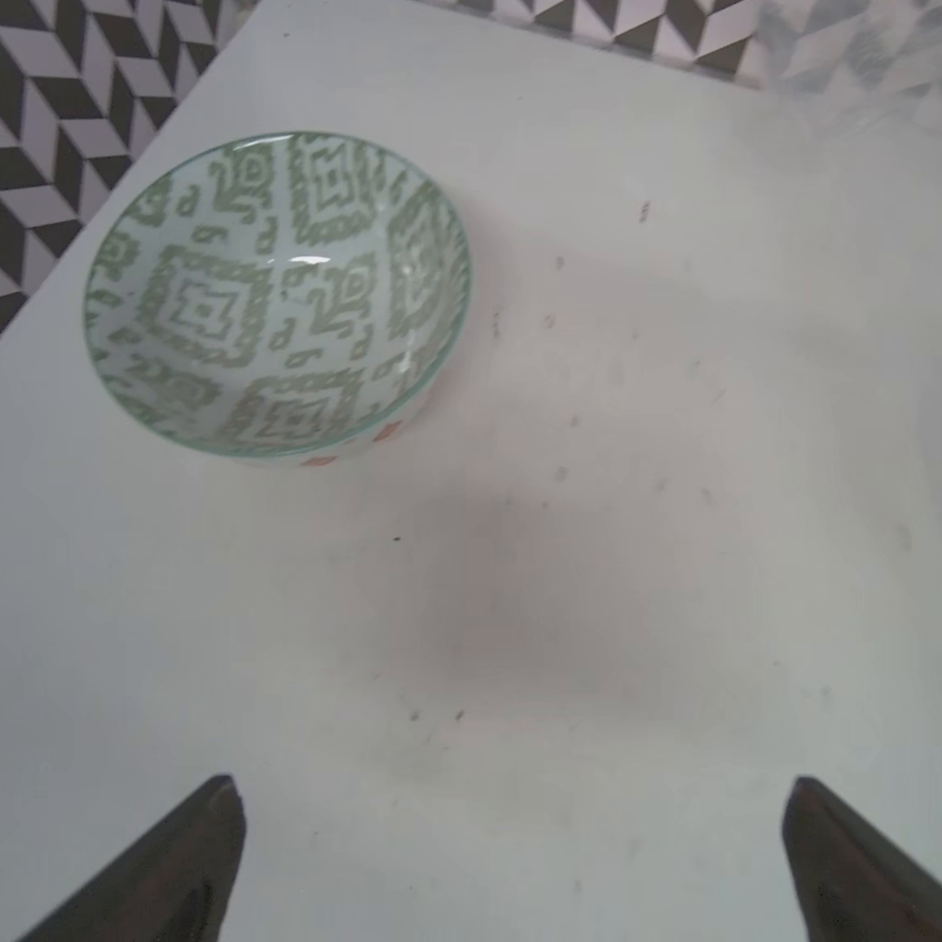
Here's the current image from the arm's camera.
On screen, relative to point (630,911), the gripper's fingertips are higher.
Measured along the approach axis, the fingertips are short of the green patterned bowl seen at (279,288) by 196 millimeters.
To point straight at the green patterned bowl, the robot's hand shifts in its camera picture up.
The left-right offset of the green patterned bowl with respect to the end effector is 85 millimeters left.
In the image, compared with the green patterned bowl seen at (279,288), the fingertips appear lower.
